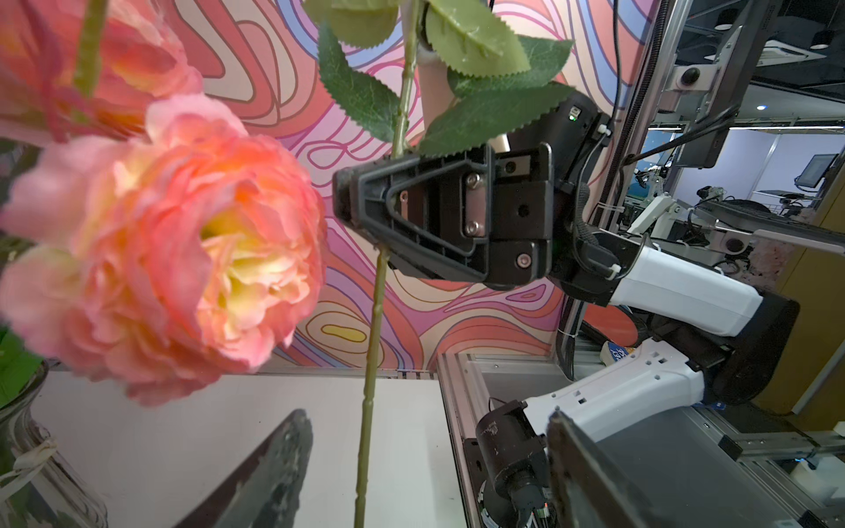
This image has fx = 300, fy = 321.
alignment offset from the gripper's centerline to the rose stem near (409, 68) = left: 0.007 meters, up: 0.100 meters
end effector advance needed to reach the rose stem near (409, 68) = 0.094 meters
